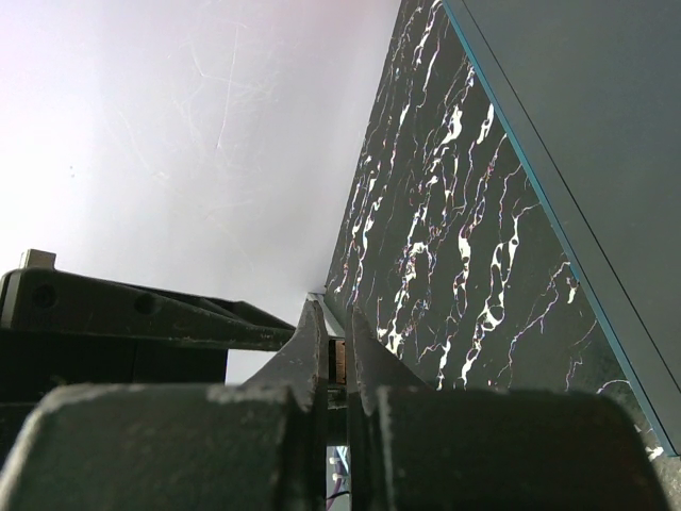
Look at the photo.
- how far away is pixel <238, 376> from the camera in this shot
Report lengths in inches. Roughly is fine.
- ~32 in
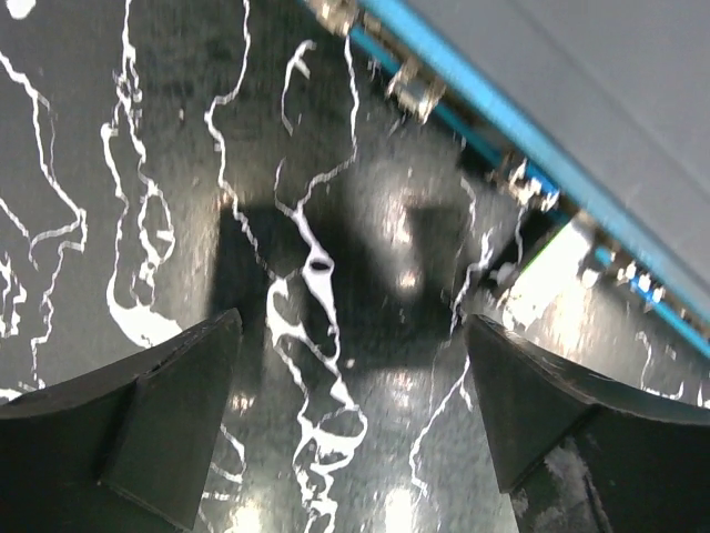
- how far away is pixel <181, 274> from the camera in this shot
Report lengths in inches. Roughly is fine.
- ~6 in
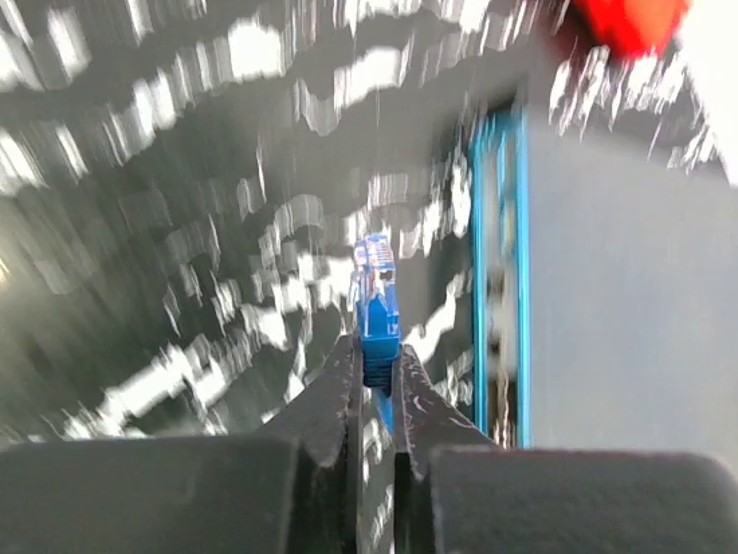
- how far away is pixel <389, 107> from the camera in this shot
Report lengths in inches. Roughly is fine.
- ~12 in
